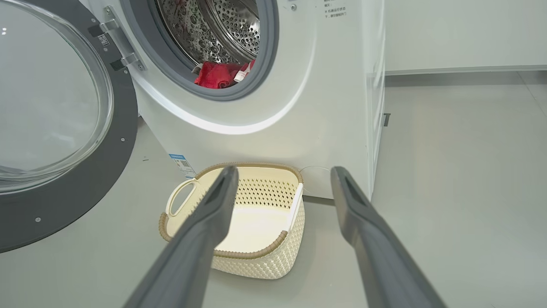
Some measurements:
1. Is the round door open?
Yes, the round door is swung open to the left.
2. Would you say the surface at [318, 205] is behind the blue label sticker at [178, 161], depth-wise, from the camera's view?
No.
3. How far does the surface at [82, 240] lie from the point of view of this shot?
Approximately 72.1 centimeters.
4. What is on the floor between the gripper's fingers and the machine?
A cream plastic basket.
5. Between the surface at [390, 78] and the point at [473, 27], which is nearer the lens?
The point at [473, 27] is closest.
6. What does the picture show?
A gripper points toward an open white front-loading washing machine with something red inside, and a cream basket sits on the grey floor in front of it.
